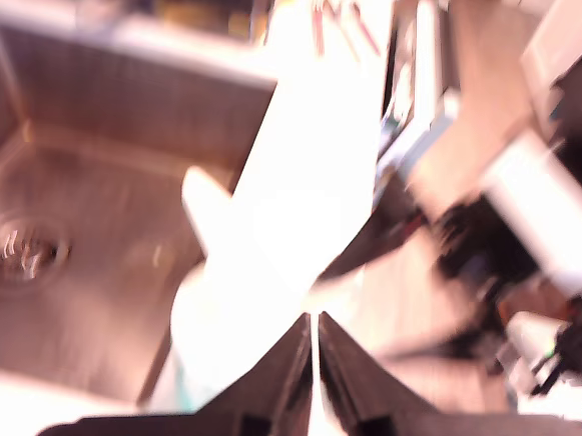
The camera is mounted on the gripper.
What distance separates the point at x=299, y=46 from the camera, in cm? 63.5 cm
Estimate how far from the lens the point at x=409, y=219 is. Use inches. 11.2 in
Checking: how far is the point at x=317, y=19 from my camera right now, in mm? 702 mm
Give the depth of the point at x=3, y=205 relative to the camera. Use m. 0.602 m
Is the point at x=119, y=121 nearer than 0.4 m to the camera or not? no
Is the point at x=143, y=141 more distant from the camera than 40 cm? yes
